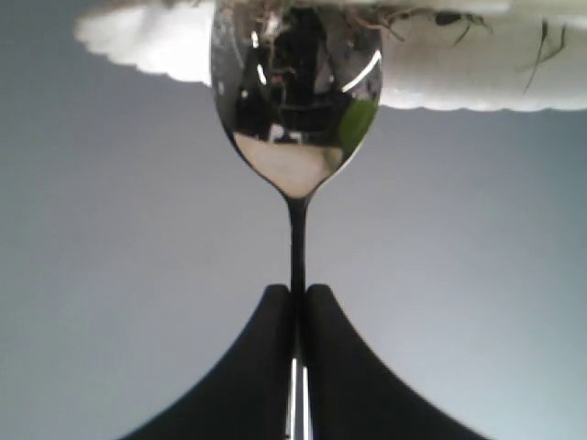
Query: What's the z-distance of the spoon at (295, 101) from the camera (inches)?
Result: approx. 4.0 inches
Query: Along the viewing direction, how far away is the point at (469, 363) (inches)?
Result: approx. 26.9 inches
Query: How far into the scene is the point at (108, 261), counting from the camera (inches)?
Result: approx. 23.9 inches
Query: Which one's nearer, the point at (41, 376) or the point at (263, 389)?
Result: the point at (263, 389)
